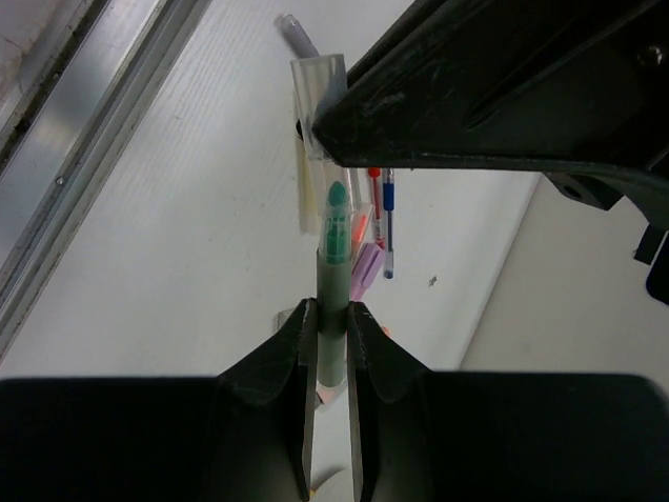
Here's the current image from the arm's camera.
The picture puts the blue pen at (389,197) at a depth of 0.421 metres.
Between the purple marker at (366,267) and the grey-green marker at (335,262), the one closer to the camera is the grey-green marker.
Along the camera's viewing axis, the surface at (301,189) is 0.334 metres out.
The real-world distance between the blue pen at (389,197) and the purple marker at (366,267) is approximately 0.075 metres.
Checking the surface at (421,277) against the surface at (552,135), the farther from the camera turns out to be the surface at (421,277).
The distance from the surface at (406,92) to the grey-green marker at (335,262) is 0.056 metres.
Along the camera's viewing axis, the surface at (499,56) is 0.091 metres out.
